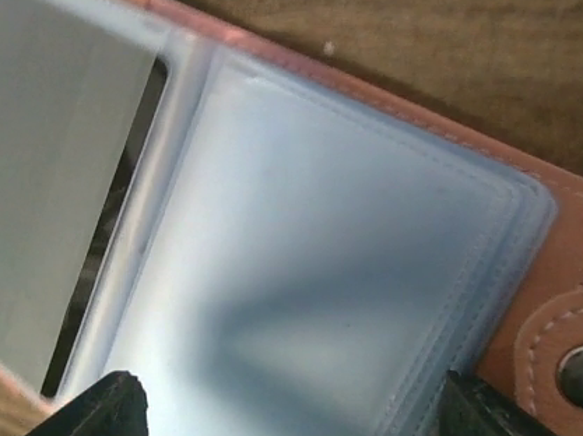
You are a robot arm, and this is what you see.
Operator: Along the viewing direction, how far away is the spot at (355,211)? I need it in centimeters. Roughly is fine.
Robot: 10 cm
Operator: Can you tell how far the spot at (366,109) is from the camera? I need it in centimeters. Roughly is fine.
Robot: 10 cm
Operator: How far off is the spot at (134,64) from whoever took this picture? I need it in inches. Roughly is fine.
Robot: 4 in
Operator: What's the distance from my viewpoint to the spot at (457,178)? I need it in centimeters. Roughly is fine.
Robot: 9 cm
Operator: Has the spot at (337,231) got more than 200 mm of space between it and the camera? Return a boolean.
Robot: false
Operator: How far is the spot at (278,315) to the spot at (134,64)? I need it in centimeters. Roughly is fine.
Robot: 6 cm
